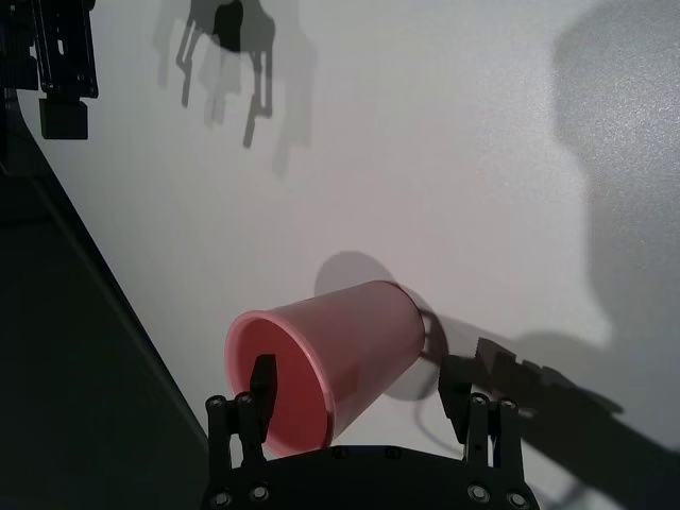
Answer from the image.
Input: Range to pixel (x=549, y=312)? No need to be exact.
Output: About 0.17 m.
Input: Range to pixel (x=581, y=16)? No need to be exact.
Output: About 0.15 m.
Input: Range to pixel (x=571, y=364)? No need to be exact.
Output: About 0.17 m.
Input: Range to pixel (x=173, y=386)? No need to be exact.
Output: About 0.74 m.
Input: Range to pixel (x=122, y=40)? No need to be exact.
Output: About 0.37 m.
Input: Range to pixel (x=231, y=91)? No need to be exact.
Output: About 0.28 m.
